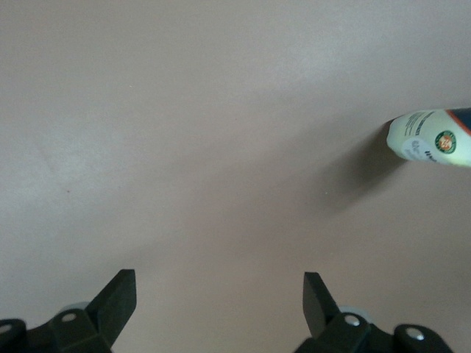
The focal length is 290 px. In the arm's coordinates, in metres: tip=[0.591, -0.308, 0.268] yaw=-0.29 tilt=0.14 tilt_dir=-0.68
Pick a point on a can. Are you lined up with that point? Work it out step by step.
Can: at (433, 138)
Going straight down, the gripper lands at: (207, 195)
Gap right in the picture ≈ 0.284 m
Gap up in the picture ≈ 0.081 m
Picture right, in the arm's axes = (cos(yaw), sin(yaw)) = (cos(-0.29), sin(-0.29)) = (0.958, -0.286)
Picture up, in the arm's axes = (-sin(yaw), cos(yaw)) = (0.286, 0.958)
Move = gap right × picture right + gap up × picture up = 0.284 × (0.958, -0.286) + 0.081 × (0.286, 0.958) = (0.295, -0.004) m
New position = tip + move = (0.591, -0.308) + (0.295, -0.004) = (0.886, -0.312) m
Length of the move = √(0.295² + (-0.004)²) = 0.295 m
Lined up (within 0.02 m)? 0.295 ≥ 0.02, so no
